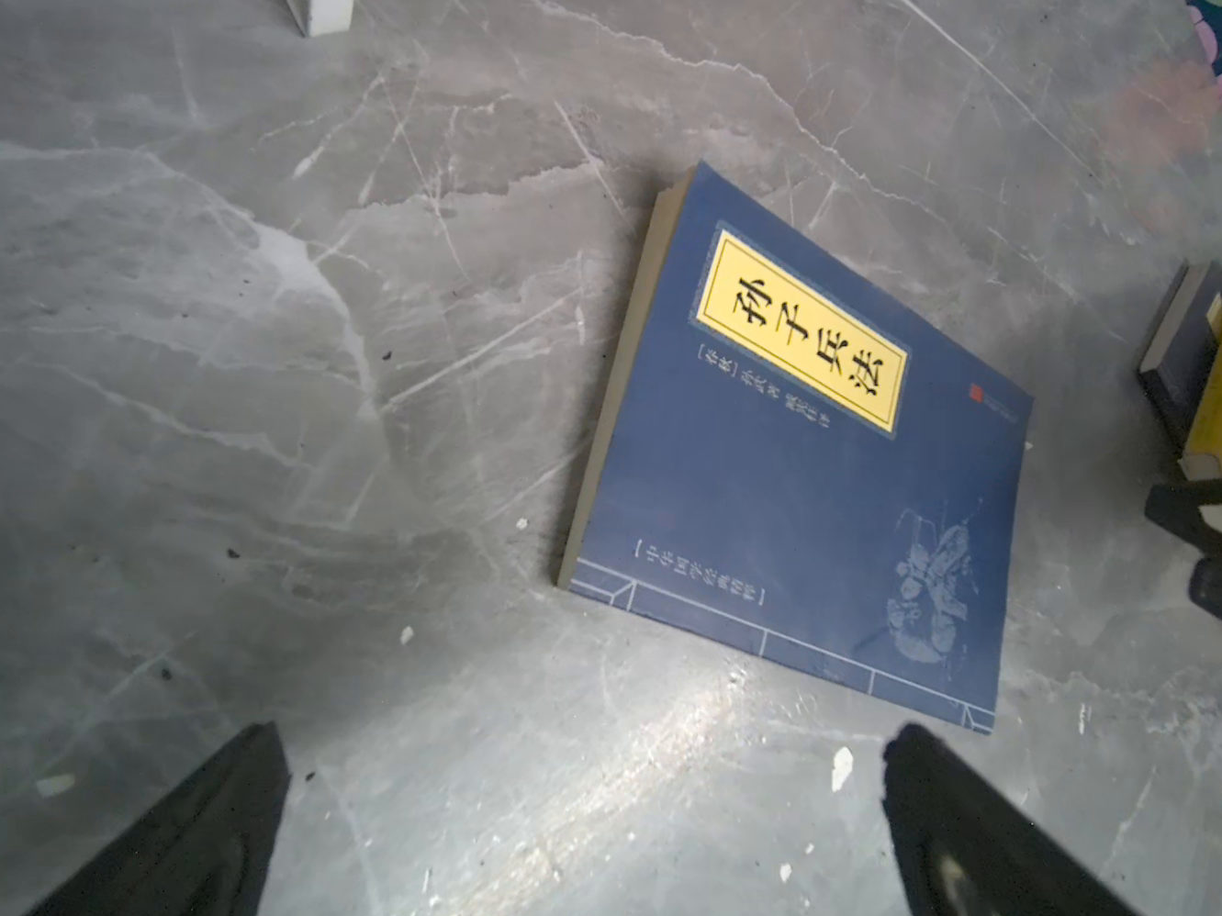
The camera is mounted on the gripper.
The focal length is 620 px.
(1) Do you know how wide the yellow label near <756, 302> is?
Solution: 3.1cm
